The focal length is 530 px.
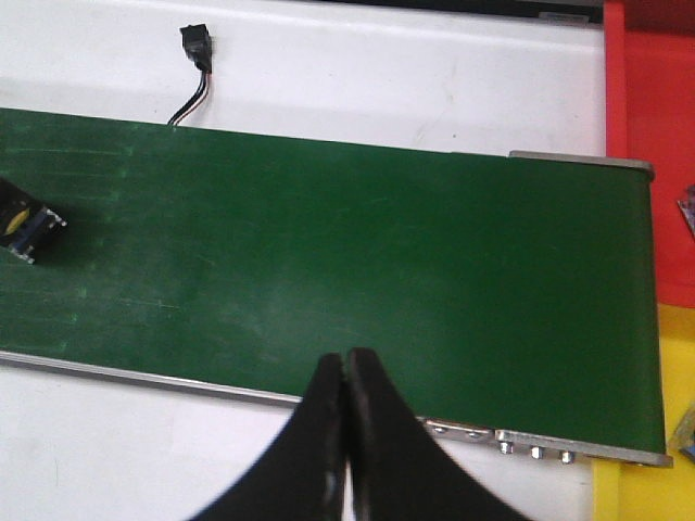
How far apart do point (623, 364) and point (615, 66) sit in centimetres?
21.8

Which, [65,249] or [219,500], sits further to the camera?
[65,249]

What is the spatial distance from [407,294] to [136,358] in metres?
0.143

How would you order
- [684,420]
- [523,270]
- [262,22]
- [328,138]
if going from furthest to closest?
1. [262,22]
2. [328,138]
3. [684,420]
4. [523,270]

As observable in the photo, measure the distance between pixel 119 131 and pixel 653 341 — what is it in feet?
1.039

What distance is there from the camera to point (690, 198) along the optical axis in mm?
347

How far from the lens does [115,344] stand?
278 millimetres

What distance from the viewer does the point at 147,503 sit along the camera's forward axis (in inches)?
12.28

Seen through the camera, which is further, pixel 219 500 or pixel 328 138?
pixel 328 138

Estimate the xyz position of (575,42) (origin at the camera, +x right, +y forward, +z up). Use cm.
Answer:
(18.1, 42.2, 16.0)

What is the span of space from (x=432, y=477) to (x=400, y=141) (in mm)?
344

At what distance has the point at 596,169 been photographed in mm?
300

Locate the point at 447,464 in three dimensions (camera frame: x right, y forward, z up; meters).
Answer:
(0.014, 0.073, -0.029)

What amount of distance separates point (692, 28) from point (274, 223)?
0.361 meters

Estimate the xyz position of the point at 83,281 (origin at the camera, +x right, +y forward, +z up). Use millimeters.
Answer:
(-141, 292, -18)

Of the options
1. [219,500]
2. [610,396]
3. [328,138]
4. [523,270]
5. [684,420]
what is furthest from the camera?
[328,138]

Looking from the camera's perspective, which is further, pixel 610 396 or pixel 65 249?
pixel 65 249

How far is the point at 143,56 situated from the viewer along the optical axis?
17.35 inches

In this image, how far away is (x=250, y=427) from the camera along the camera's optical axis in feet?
1.066

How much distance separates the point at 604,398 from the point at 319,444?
22.0 centimetres

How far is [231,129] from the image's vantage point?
1.336 ft

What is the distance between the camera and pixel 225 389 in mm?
267

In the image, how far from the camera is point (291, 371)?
0.268m
